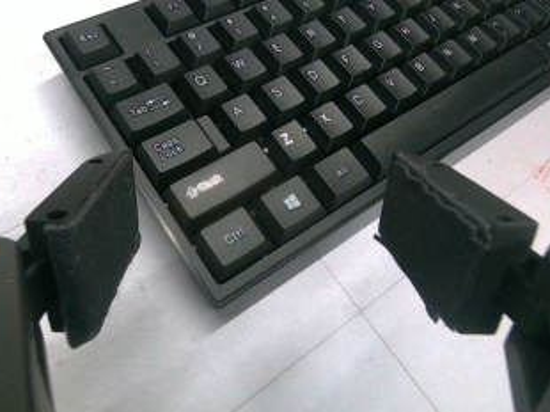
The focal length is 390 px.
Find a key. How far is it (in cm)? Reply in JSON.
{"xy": [217, 189], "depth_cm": 13.0}
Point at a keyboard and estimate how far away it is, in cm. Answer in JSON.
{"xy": [263, 98], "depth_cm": 14.9}
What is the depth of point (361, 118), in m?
0.151
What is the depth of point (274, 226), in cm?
12.9
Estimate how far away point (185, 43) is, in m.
0.153
